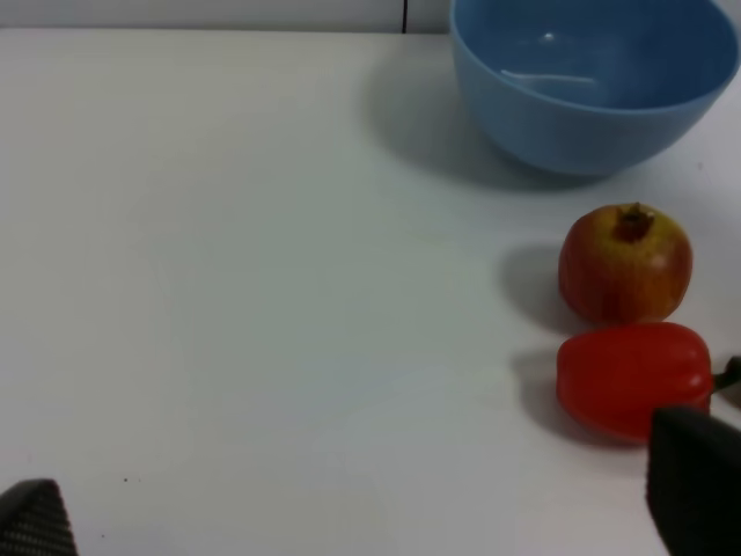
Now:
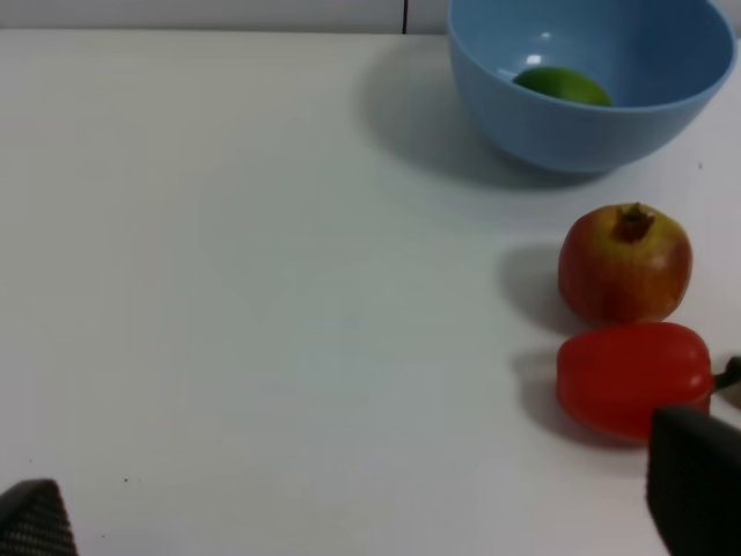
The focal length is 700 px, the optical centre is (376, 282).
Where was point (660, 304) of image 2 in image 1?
[661, 304]
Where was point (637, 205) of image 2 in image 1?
[637, 205]
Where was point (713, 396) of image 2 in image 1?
[713, 396]
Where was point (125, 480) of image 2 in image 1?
[126, 475]
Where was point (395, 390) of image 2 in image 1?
[396, 389]
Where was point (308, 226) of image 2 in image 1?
[310, 225]
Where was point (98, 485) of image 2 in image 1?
[99, 481]
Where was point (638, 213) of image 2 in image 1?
[638, 213]
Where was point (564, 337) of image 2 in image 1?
[564, 337]
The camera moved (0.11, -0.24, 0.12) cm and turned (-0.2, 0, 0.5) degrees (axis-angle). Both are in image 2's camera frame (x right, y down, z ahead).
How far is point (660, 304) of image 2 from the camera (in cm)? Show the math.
Match in image 1: (661, 304)
Lens distortion: small
With the camera's turn undone = (661, 304) rotated by (0.2, 0, -0.5) degrees = (661, 299)
Shift in y = 299 - 304 = -5 px, too small to triangulate
Depth by eye ~ 39.6 cm
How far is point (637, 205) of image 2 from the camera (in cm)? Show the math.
Match in image 1: (637, 205)
Lens distortion: small
With the camera's turn undone = (637, 205) rotated by (0.2, 0, -0.5) degrees = (636, 200)
Shift in y = 200 - 205 = -5 px, too small to triangulate
Depth by eye ~ 39.7 cm
